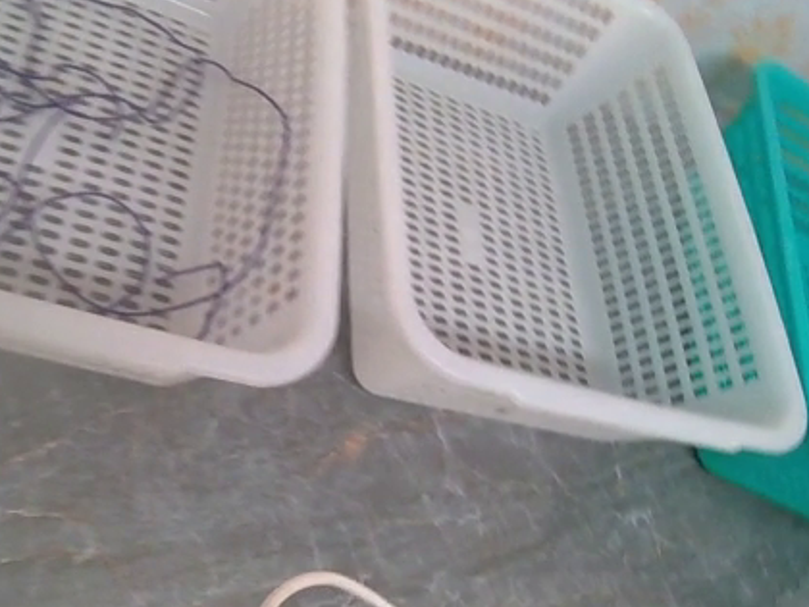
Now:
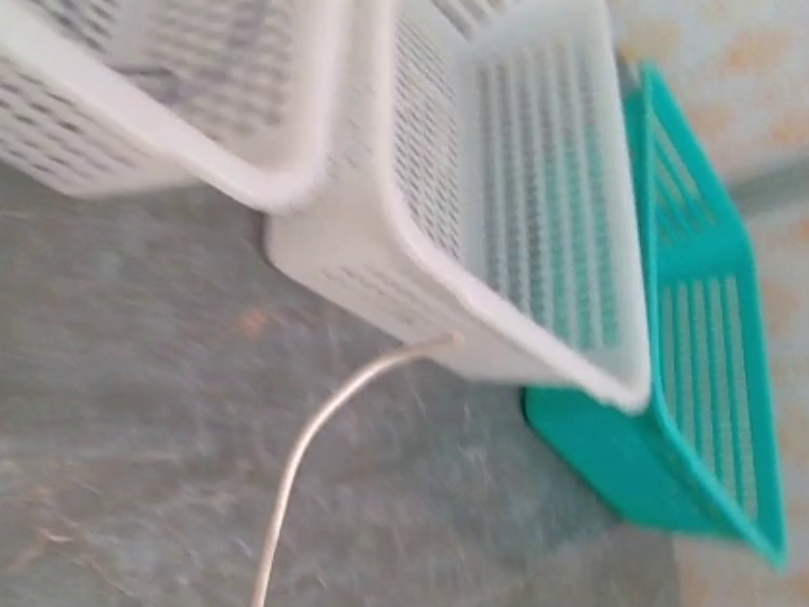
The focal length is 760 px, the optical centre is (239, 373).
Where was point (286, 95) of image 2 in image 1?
[297, 271]
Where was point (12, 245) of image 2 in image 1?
[125, 436]
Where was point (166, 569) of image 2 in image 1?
out of view
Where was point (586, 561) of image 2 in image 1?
out of view
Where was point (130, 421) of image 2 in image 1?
[245, 557]
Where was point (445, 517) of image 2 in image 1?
[609, 588]
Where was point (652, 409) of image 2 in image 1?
out of view
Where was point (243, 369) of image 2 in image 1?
[350, 488]
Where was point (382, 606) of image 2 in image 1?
out of view
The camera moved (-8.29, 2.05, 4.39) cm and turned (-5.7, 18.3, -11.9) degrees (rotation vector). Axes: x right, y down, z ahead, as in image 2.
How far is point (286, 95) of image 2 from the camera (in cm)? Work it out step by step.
Same point in image 1: (297, 271)
Lens distortion: small
With the camera's turn undone = (297, 271) rotated by (5.7, -18.3, 11.9) degrees = (80, 178)
Shift in x = 80 − 286 = -206 px
Pixels from centre = 80 − 239 = -159 px
Depth = (focal length × move right − pixels from centre × move ahead) ÷ shift = (760 × (-8.29) − (-159) × 4.39) ÷ (-206) = (-6300.4 − (-698.01)) ÷ (-206) = -5602.39 ÷ (-206) = 27.2 cm
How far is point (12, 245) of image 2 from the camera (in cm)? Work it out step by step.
Same point in image 1: (125, 436)
Lens distortion: small
With the camera's turn undone = (125, 436) rotated by (5.7, -18.3, 11.9) degrees = (-147, 308)
Shift in x = -147 − 12 = -159 px
Pixels from centre = -147 − 239 = -386 px
Depth = (focal length × move right − pixels from centre × move ahead) ÷ shift = (760 × (-8.29) − (-386) × 4.39) ÷ (-159) = (-6300.4 − (-1694.54)) ÷ (-159) = -4605.86 ÷ (-159) = 29.0 cm
